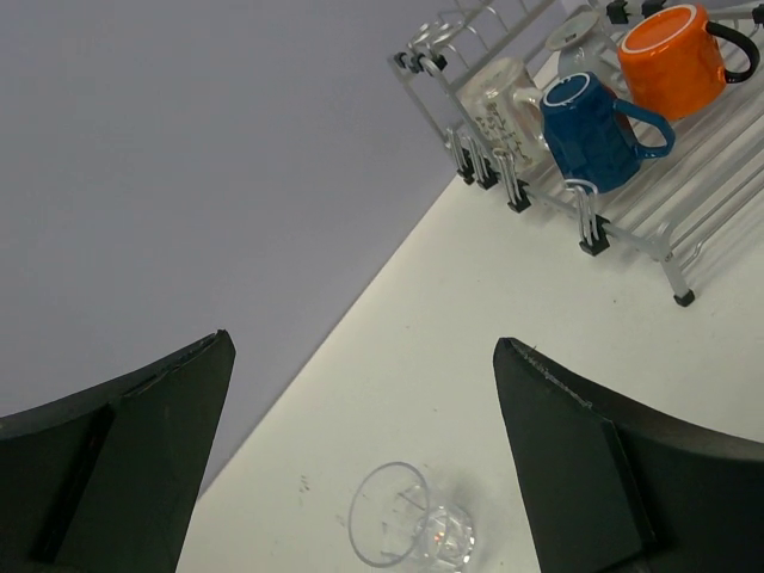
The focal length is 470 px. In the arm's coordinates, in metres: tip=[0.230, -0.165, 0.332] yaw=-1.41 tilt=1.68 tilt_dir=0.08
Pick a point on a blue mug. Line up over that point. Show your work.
Blue mug: pixel (595, 148)
Spot straight below the gripper: below the picture
Offset right in the picture ~ 0.115 m
Offset up in the picture ~ 0.348 m
Picture right, in the arm's axes = (cos(yaw), sin(yaw)) = (cos(-1.41), sin(-1.41)) = (0.160, -0.987)
Picture up, in the arm's axes = (-sin(yaw), cos(yaw)) = (0.987, 0.160)
Move = offset right * picture right + offset up * picture up = 0.115 * (0.160, -0.987) + 0.348 * (0.987, 0.160) = (0.362, -0.058) m
Goal = tip + move = (0.230, -0.165) + (0.362, -0.058) = (0.592, -0.223) m
Length of the move = sqrt(0.362**2 + (-0.058)**2) = 0.367 m
Lined up before moving (within 0.02 m)? 0.367 >= 0.02, so no
